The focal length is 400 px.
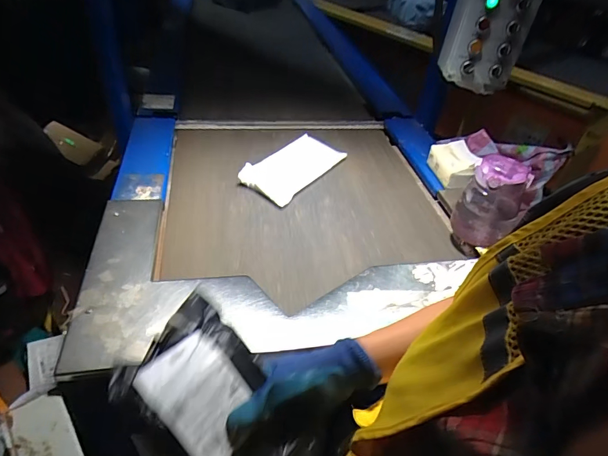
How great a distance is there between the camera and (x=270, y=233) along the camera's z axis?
32.92 inches

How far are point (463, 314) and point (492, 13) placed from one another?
2.765 feet

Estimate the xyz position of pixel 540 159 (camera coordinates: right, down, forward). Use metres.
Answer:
(0.858, -0.248, 1.452)

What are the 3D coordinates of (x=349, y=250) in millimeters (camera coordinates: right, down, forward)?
(93, 46, 817)

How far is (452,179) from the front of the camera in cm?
97.2

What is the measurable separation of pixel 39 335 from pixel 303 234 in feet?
3.975

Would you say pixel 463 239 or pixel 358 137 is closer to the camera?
pixel 463 239

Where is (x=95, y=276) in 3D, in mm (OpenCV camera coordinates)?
(-345, 81, 663)

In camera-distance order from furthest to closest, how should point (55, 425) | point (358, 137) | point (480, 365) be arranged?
point (358, 137)
point (55, 425)
point (480, 365)

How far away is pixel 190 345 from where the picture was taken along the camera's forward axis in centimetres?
42.9

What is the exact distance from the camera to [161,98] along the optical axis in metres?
1.187

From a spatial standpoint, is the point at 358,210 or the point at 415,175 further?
the point at 415,175

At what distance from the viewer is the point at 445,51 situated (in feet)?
3.244

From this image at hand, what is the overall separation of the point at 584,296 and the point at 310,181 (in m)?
0.834

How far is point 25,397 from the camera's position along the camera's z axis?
1.168 metres

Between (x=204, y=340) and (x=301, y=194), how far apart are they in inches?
21.66

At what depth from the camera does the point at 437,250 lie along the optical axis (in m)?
0.852

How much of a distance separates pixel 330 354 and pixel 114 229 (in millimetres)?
503

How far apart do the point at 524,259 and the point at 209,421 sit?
1.034 ft

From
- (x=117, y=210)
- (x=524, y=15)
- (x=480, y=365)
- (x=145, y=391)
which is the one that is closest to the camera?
(x=480, y=365)

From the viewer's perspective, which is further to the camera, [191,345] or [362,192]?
[362,192]

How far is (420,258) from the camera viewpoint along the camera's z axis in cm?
82.7

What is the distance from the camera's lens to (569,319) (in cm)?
19.9
